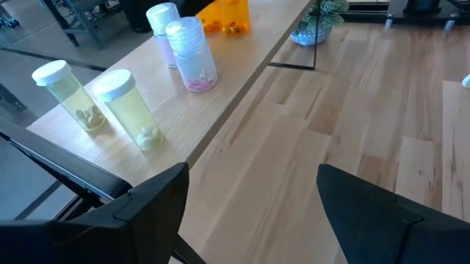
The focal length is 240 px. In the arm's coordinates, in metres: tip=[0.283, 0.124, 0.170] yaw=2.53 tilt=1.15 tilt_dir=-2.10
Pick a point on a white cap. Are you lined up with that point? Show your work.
White cap: at (114, 83)
Where the gripper would land if lowered straight down: below the image
Offset right in the image: about -0.085 m
Offset up in the image: about 0.066 m
Image right, in the arm's axes = (cos(yaw), sin(yaw)) = (cos(2.53), sin(2.53)) = (-0.819, 0.574)
Image up, in the arm's axes = (-sin(yaw), cos(yaw)) = (-0.574, -0.819)
Move = offset right * image right + offset up * image up = -0.085 * (-0.819, 0.574) + 0.066 * (-0.574, -0.819) = (0.032, -0.103) m
New position = tip + move = (0.283, 0.124) + (0.032, -0.103) = (0.315, 0.021) m
Length of the move = sqrt(0.032^2 + (-0.103)^2) = 0.108 m
Lined up (within 0.02 m)? 0.108 >= 0.02, so no
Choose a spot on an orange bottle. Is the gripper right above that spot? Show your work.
Orange bottle: at (236, 17)
Where the gripper would land if lowered straight down: below the image
Offset right in the image: about -0.012 m
Offset up in the image: about 0.247 m
Image right, in the arm's axes = (cos(yaw), sin(yaw)) = (cos(2.53), sin(2.53)) = (-0.819, 0.574)
Image up, in the arm's axes = (-sin(yaw), cos(yaw)) = (-0.574, -0.819)
Move = offset right * image right + offset up * image up = -0.012 * (-0.819, 0.574) + 0.247 * (-0.574, -0.819) = (-0.132, -0.209) m
New position = tip + move = (0.283, 0.124) + (-0.132, -0.209) = (0.151, -0.085) m
Length of the move = sqrt((-0.132)^2 + (-0.209)^2) = 0.247 m
Lined up (within 0.02 m)? 0.247 >= 0.02, so no
